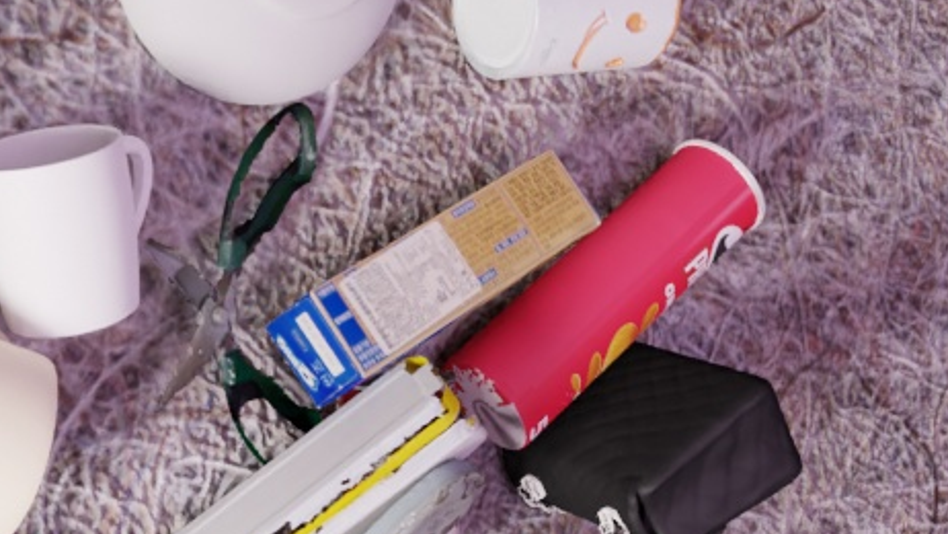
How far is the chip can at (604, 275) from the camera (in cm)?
113.2
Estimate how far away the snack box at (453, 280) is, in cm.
104.8
